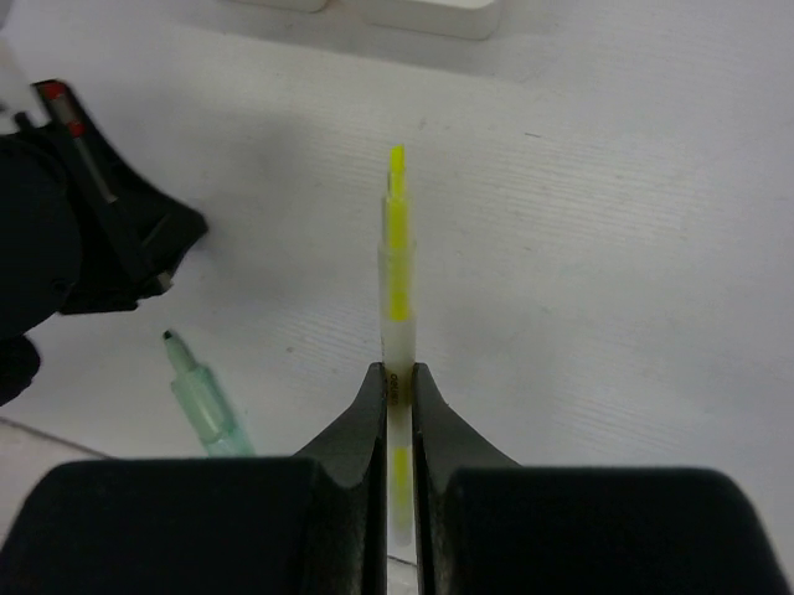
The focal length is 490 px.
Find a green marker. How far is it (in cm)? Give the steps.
Position in the image: (196, 391)
Endpoints: (183, 408), (219, 388)
Size in the image = sqrt((219 - 183)^2 + (408 - 388)^2) = 41 px
Physical size: about 2.7 cm
Depth = focal length * physical size / size in the image = 490 * 2.7 / 41 = 32.3 cm
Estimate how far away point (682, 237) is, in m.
0.262
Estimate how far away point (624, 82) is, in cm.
26.0
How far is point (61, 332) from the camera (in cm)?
34.4
